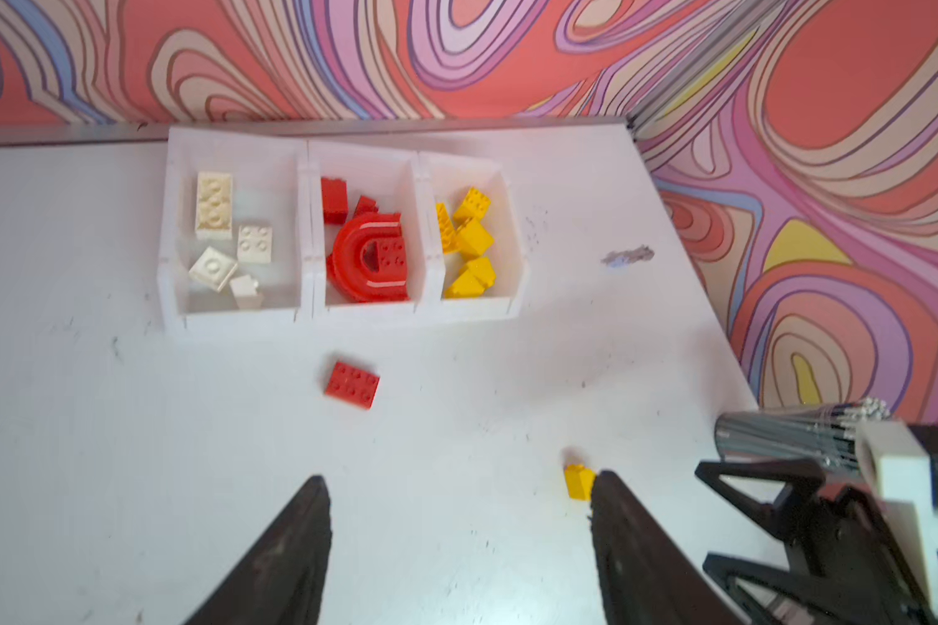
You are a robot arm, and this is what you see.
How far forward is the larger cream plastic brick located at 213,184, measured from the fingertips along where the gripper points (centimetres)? 36.6 centimetres or so.
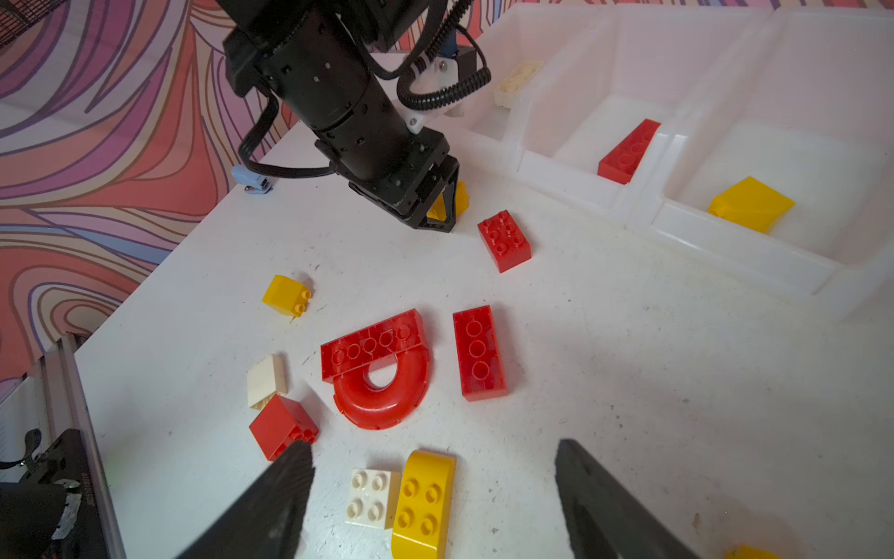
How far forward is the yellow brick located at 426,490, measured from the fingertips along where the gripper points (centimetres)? 6.7 centimetres or so.
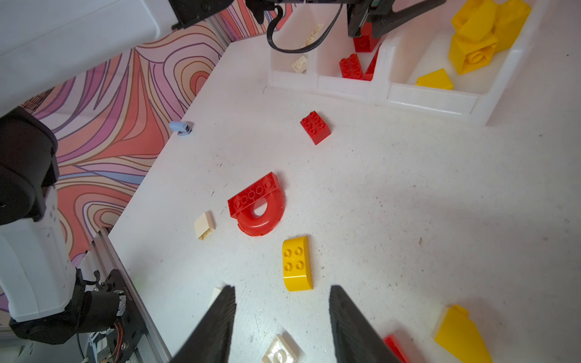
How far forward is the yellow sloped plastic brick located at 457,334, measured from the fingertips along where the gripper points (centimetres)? 3.3 centimetres or so.
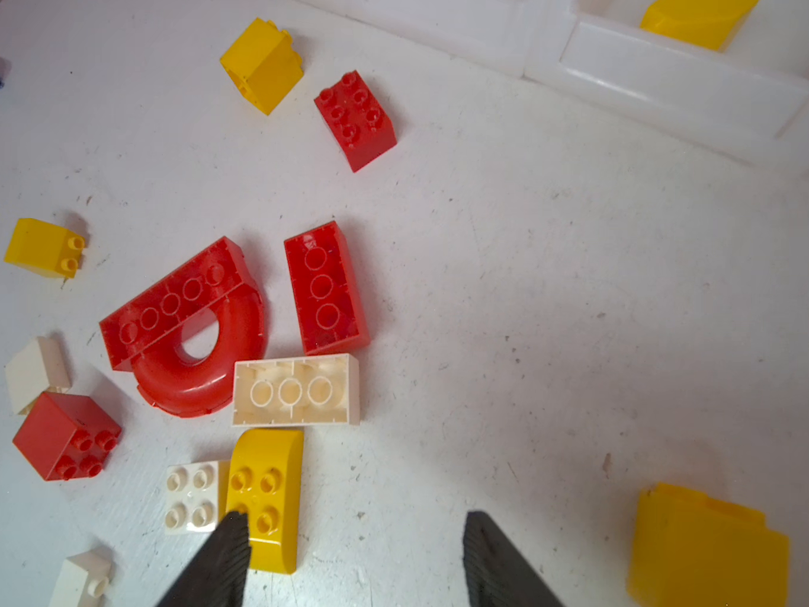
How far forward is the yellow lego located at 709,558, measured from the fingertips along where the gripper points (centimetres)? 2.4 centimetres or so.
